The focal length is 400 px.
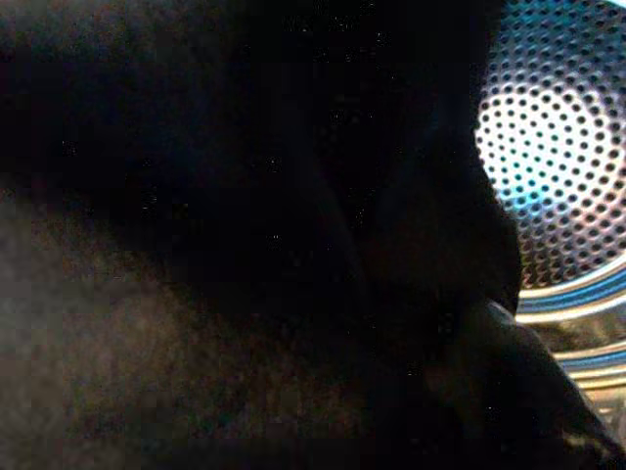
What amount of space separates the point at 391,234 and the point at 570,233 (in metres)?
0.387

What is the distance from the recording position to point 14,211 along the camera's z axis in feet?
0.170

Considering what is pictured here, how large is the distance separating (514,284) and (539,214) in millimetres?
339

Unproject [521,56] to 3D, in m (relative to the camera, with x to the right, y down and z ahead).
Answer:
(0.209, -0.177, 0.391)

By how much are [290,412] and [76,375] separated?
30 mm

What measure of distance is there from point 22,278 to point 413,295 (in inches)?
2.78

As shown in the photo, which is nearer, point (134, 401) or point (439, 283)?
point (134, 401)

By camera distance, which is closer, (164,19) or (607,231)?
(164,19)

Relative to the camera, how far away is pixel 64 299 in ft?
0.181

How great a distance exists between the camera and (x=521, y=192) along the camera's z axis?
413mm

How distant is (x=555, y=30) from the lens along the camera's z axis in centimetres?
36.7

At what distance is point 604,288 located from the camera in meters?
0.371

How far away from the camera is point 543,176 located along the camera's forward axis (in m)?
0.401

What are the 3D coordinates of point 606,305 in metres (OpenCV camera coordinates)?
(0.275, 0.067, 0.367)

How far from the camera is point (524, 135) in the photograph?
1.331ft

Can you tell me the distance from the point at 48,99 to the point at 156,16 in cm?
1.9

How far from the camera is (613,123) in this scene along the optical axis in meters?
0.367

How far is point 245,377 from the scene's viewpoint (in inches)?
2.32

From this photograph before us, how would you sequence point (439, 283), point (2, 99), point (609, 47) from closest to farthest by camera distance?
point (2, 99) < point (439, 283) < point (609, 47)

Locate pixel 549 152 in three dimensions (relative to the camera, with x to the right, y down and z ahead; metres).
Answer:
(0.238, -0.082, 0.395)

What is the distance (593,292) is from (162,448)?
0.432 m

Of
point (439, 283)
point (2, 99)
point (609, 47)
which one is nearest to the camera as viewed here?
point (2, 99)

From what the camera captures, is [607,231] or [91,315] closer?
[91,315]
